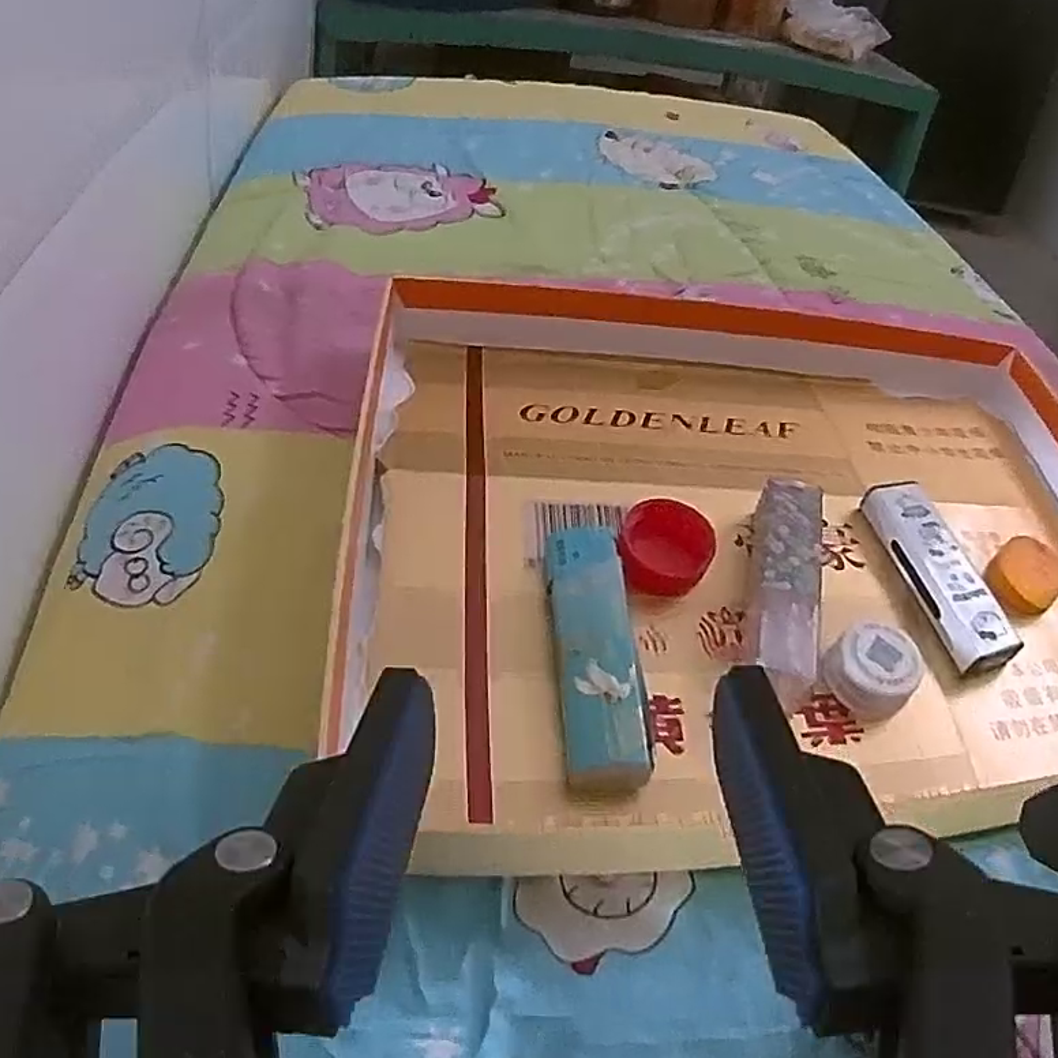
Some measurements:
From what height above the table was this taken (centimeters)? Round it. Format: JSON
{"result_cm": 20}
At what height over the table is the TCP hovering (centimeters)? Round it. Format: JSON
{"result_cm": 9}
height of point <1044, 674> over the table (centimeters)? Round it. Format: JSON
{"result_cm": 0}
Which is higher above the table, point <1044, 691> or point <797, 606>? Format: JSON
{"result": "point <797, 606>"}
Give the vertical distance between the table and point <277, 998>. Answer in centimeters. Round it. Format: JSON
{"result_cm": 12}
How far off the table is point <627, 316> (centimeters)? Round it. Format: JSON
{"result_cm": 2}
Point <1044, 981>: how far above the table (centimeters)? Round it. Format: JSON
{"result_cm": 12}
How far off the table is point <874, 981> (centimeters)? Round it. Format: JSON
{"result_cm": 12}
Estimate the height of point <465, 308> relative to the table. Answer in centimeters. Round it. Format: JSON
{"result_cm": 2}
